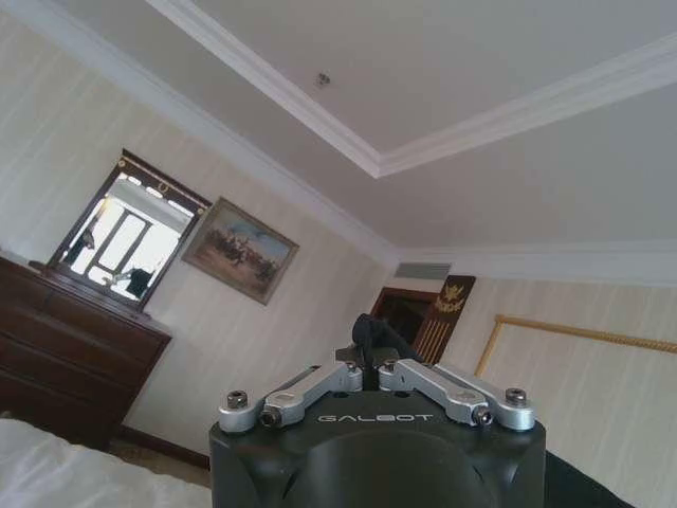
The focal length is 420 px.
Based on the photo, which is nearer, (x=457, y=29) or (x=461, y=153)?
(x=457, y=29)

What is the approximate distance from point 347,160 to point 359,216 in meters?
0.937

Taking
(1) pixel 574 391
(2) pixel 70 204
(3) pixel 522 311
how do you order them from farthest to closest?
(2) pixel 70 204 > (3) pixel 522 311 > (1) pixel 574 391

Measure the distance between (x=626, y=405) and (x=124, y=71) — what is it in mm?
3663

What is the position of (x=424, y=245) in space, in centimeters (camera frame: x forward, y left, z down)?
(364.1, -74.2, -12.8)

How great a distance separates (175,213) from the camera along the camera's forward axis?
10.427 feet

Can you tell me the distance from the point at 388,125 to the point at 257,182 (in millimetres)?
1420

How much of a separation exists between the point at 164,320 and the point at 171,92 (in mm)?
1725

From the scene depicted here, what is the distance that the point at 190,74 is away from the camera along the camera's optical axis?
9.174ft

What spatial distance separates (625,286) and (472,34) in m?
1.467

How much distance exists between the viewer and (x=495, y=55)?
167.9 centimetres

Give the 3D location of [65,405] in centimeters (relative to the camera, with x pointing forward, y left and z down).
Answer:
(251.9, 166.8, 88.9)

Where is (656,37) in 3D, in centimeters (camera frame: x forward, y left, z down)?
(134.2, -102.5, -71.9)

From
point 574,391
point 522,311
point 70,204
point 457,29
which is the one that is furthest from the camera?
point 70,204

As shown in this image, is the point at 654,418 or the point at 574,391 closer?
the point at 654,418

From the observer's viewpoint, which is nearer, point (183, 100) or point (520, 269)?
point (520, 269)

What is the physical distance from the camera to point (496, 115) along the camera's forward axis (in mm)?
1947

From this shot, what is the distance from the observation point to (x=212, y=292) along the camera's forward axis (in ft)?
10.958

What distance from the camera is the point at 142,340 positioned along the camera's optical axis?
2711 millimetres

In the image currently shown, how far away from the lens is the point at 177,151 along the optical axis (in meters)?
3.213

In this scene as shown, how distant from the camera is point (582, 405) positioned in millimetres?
1967

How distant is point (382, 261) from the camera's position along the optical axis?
4.028m

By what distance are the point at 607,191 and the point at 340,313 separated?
2.425m
